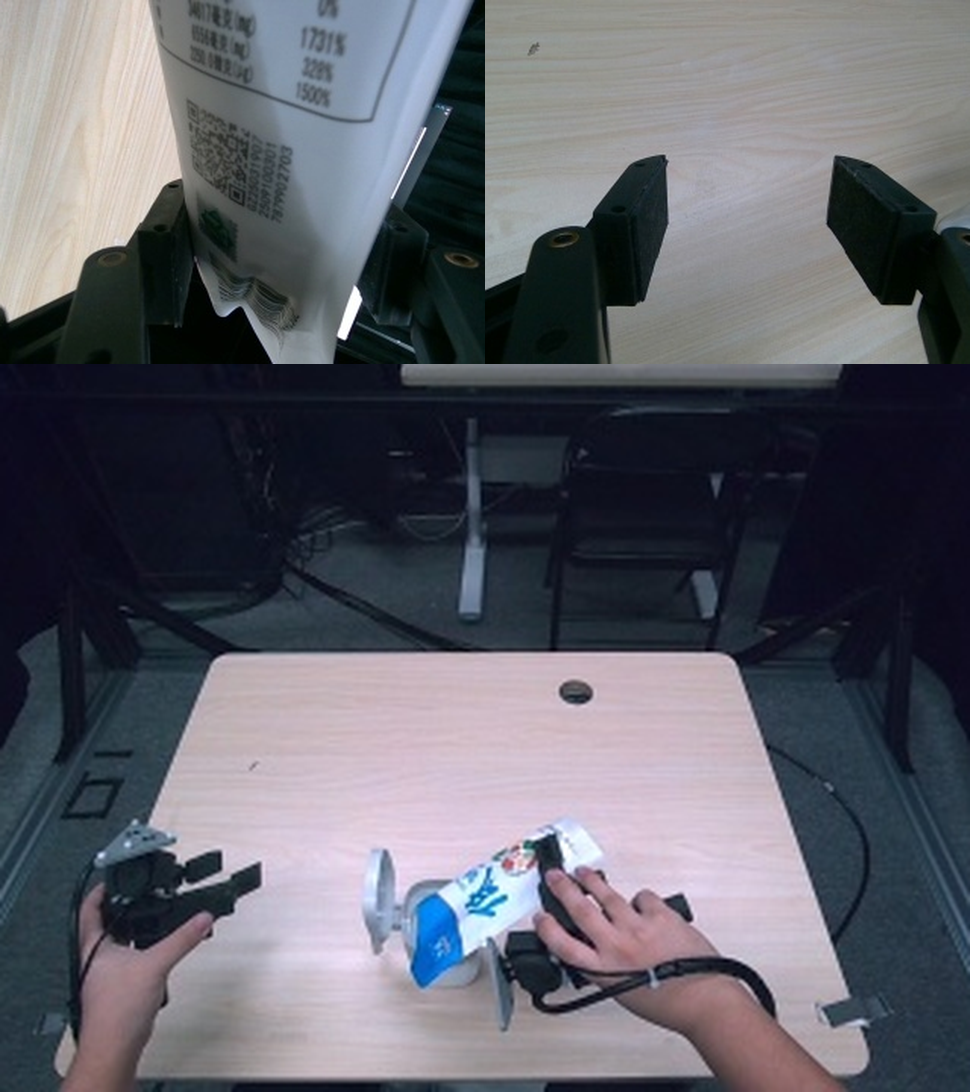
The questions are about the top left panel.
How far off is the pouch located at (271, 152) from the spot at (246, 267)? Say it as you would aloud.
Four centimetres

How far off is the spot at (155, 248) from the spot at (354, 266)? Say it as you would aloud.
Four centimetres

How far off is the spot at (76, 266) from the spot at (253, 261)? Say it as you would aloud.
Twenty-four centimetres

How far off is the spot at (201, 152) from the spot at (5, 170)? Say it as you would aloud.
Fifteen centimetres

How far does the pouch located at (271, 152) lie from the point of view of this shot? Say it as you would aloud.
Six centimetres

Compare the depth of the spot at (201, 152) and the spot at (5, 170); which is closer to the camera?
The spot at (201, 152)

The spot at (76, 266) vs the spot at (253, 261), which is nearer the lens?
The spot at (253, 261)

